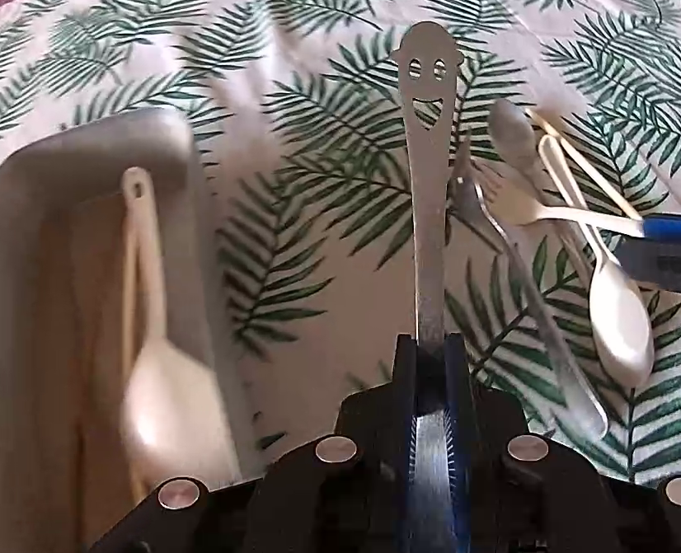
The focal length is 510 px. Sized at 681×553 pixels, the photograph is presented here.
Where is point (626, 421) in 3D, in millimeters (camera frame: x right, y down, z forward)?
(124, 69, 194)

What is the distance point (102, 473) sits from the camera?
0.659ft

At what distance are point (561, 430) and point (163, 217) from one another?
0.741 ft

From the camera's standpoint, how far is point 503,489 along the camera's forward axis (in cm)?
7.4

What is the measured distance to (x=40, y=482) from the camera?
0.196 metres

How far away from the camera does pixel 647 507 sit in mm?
64

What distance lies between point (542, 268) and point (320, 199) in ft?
0.400

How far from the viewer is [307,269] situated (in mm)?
249

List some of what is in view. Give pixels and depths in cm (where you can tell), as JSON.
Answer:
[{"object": "metal spoon", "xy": [428, 175]}, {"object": "white spoon", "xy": [168, 405], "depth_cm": 18.8}, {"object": "metal fork", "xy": [542, 316], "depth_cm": 22.6}]

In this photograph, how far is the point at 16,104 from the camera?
346mm

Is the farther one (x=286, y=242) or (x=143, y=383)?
(x=286, y=242)

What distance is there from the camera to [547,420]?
20.0 centimetres

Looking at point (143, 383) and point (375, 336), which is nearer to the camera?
point (143, 383)

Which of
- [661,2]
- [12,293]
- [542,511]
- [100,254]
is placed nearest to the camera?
[542,511]

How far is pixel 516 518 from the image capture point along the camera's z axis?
0.070 meters

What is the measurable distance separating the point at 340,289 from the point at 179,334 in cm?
8.1

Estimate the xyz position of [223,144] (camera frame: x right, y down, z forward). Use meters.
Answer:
(-0.073, -0.078, 0.297)

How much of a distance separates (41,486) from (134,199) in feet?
0.518
